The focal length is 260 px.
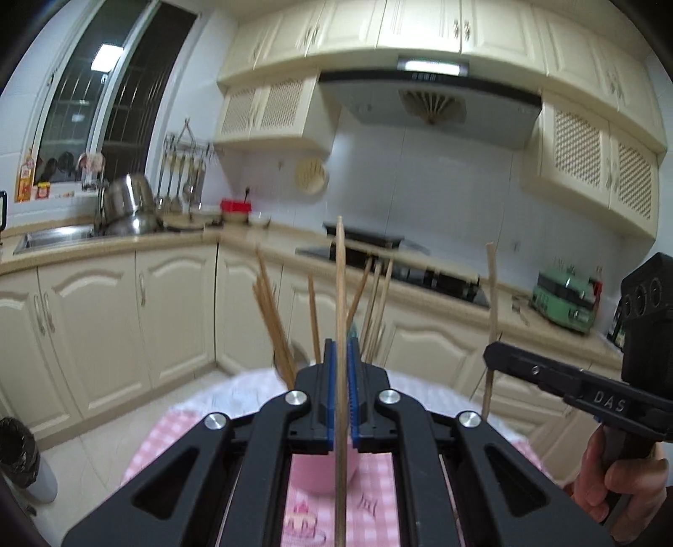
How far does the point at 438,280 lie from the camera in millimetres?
999

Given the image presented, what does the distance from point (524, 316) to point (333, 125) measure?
4.519 feet

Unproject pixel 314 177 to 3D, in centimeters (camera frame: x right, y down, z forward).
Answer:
(-14.7, -62.5, 146.3)

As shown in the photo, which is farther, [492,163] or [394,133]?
[394,133]

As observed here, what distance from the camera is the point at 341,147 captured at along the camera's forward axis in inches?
54.30

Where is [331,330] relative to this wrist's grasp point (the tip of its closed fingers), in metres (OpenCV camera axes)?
(-0.026, 0.141, 0.798)

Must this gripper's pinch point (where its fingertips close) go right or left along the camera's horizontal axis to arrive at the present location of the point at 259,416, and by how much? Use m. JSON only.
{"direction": "left", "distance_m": 0.026}

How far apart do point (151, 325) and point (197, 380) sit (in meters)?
0.48

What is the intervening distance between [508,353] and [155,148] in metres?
1.76

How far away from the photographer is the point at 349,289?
86.9 centimetres

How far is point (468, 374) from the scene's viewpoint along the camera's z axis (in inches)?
28.85

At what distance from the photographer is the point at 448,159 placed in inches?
45.09

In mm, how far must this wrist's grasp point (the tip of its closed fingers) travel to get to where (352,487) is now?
224

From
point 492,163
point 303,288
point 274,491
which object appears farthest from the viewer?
point 492,163

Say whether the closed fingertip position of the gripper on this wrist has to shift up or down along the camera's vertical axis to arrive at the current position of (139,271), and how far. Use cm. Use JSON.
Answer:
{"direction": "up", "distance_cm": 7.5}

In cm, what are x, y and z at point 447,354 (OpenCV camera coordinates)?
(34.9, 23.2, 75.7)

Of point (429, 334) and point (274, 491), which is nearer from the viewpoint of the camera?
point (274, 491)

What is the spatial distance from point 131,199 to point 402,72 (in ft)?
4.09

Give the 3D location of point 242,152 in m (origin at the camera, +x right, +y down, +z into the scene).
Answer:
(-0.720, -0.960, 1.668)

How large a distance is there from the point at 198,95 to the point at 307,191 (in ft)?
3.35

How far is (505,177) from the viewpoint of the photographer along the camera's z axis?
1.03 m

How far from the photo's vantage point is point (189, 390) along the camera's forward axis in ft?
3.60

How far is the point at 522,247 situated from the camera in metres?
1.05

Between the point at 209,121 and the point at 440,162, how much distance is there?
4.811 ft

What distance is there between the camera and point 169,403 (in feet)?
3.15

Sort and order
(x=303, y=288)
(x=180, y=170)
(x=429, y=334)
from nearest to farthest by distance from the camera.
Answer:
(x=429, y=334) → (x=303, y=288) → (x=180, y=170)
